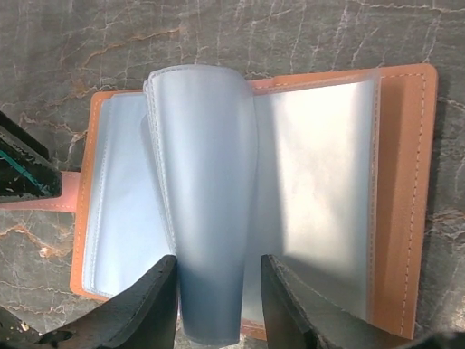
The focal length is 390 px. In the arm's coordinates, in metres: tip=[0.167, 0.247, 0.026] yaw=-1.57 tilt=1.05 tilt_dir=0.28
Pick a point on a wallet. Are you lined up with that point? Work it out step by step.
Wallet: at (240, 169)
Going straight down, the gripper lands at: (220, 263)
Offset right in the picture: about 0.014 m
Offset up in the picture: about 0.033 m
Picture right, in the arm's axes = (cos(yaw), sin(yaw)) = (cos(-1.57), sin(-1.57)) = (0.001, -1.000)
Picture up, in the arm's axes = (-sin(yaw), cos(yaw)) = (1.000, 0.001)
Move = offset right * picture right + offset up * picture up = 0.014 * (0.001, -1.000) + 0.033 * (1.000, 0.001) = (0.033, -0.014) m
Target = tip + move = (0.167, 0.247) + (0.033, -0.014) = (0.200, 0.233) m
Length of the move = sqrt(0.033^2 + (-0.014)^2) = 0.036 m
Lined up (within 0.02 m)? 0.036 >= 0.02, so no
